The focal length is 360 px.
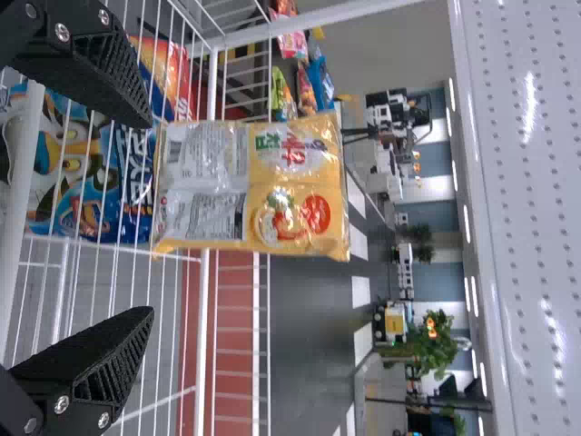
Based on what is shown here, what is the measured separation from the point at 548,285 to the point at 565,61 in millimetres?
243

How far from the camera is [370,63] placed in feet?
6.85

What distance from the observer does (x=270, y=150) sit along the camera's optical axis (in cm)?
40.9

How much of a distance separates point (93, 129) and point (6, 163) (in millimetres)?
113

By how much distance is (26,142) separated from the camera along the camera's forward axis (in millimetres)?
277

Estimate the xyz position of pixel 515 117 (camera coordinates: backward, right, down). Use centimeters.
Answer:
(-39.1, 24.3, -10.9)

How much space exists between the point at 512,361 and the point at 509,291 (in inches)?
2.67

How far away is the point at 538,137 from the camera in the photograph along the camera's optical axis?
380 millimetres

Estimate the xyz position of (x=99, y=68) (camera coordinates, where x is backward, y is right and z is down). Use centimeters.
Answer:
(-11.8, -6.5, -4.9)

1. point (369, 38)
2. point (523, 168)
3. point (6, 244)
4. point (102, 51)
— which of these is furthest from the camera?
point (369, 38)

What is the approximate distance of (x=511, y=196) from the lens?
378mm

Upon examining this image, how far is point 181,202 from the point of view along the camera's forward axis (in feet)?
1.32

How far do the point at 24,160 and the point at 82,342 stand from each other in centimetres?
22.4

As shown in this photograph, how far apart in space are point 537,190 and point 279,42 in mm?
1139

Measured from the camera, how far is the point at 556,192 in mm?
365

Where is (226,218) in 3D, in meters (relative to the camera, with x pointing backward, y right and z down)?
(-0.398, -0.075, 0.003)

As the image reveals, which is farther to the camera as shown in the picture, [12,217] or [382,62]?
[382,62]

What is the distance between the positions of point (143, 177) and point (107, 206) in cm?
5.7

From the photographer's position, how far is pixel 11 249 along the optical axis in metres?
0.26

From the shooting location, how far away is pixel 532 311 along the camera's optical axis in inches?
13.86

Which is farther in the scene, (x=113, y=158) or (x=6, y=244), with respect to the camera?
(x=113, y=158)

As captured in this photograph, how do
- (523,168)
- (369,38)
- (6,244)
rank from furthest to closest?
(369,38), (523,168), (6,244)
